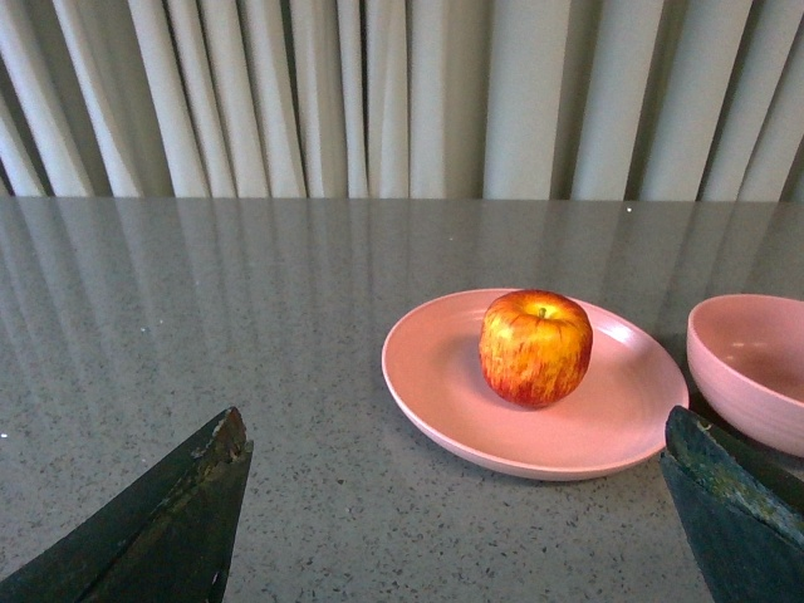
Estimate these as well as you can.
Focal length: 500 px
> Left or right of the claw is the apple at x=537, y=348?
right
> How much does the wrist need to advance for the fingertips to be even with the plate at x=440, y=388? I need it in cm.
18.9 cm
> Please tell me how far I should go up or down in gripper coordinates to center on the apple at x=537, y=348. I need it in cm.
9.5 cm down
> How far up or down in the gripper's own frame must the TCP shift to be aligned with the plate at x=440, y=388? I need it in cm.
14.7 cm down
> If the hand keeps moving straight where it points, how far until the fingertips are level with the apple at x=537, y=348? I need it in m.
0.161 m
